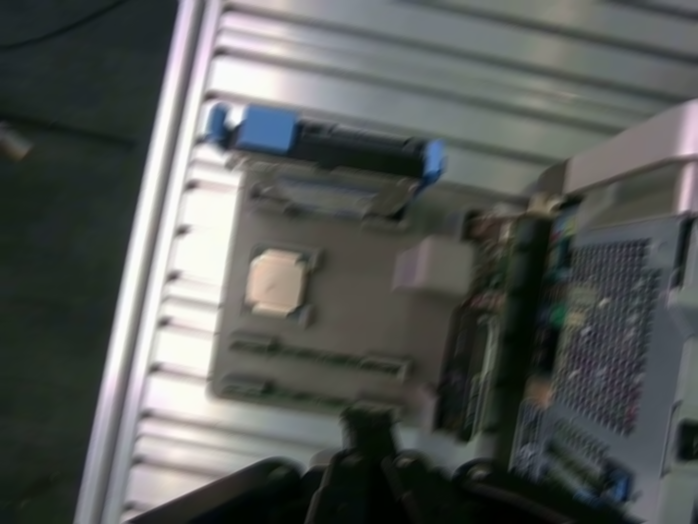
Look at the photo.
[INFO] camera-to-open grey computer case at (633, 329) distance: 0.247 m
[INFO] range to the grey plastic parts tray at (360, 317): 0.361 m
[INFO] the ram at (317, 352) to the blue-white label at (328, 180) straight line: 0.169 m
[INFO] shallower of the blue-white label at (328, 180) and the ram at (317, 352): the blue-white label
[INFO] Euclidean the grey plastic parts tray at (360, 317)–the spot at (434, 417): 0.098 m
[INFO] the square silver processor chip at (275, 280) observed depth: 0.347 m
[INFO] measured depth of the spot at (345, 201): 0.288 m
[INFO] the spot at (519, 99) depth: 0.381 m
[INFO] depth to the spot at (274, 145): 0.211 m
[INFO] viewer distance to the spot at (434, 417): 0.326 m
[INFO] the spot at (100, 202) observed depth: 1.196 m
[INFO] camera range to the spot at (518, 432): 0.355 m
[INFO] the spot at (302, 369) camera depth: 0.359 m
